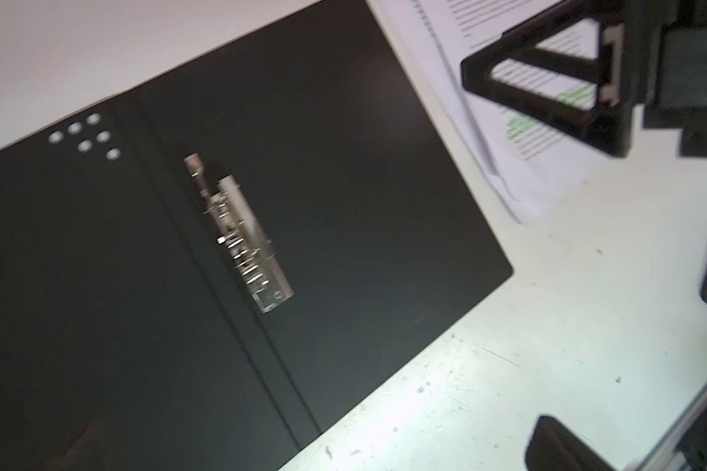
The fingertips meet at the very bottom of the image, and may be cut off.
Input: How far must I translate sideways so my jaws align with the metal clip?
Output: Just about 49 millimeters to the left.
Input: What's the z-distance of the metal clip from the camera?
Output: Close to 353 millimeters.
